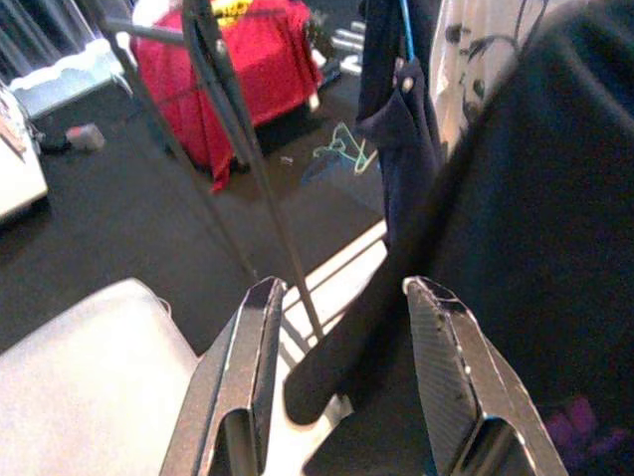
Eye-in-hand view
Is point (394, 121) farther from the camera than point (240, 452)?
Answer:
Yes.
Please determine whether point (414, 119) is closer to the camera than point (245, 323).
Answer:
No.
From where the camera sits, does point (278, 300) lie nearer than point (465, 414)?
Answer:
No.
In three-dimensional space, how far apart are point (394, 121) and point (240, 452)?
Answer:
About 48.3 cm.
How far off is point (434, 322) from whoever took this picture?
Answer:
About 9.0 cm.
